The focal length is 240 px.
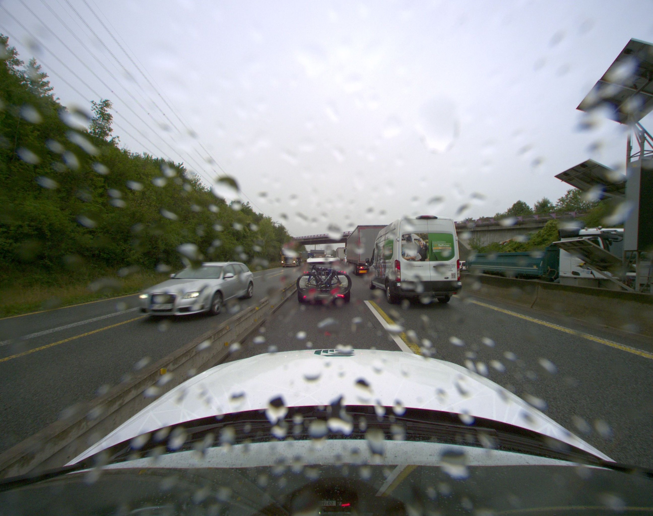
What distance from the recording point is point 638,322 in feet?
15.6

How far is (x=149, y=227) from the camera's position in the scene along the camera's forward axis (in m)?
19.4

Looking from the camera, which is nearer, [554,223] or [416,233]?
[416,233]

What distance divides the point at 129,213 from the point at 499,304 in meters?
20.6

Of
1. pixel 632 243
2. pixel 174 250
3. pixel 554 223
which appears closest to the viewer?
pixel 632 243

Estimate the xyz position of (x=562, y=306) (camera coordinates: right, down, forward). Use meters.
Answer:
(6.06, 1.29, 6.41)

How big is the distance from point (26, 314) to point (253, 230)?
39224 millimetres

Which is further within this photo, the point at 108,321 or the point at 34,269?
the point at 34,269

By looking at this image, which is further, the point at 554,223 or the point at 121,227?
the point at 554,223

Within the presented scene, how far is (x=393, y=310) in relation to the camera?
713cm

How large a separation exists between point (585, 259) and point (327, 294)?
8.05m

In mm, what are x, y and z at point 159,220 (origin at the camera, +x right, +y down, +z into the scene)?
(-14938, -3151, 21314)

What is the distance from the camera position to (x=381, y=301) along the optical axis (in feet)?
27.1

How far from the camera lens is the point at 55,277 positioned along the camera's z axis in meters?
11.5

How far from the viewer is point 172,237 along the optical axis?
1739 cm

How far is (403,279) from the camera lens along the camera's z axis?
7168mm

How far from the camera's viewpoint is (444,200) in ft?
23.8

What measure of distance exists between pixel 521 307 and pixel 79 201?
2347cm

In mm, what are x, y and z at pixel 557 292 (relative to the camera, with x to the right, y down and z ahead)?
(6131, 967, 6602)

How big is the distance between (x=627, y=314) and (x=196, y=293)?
34.1 feet

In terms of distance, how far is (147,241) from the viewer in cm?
1654

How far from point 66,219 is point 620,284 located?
68.2 ft

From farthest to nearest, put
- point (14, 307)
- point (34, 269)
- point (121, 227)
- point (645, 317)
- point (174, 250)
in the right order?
point (174, 250), point (121, 227), point (34, 269), point (14, 307), point (645, 317)
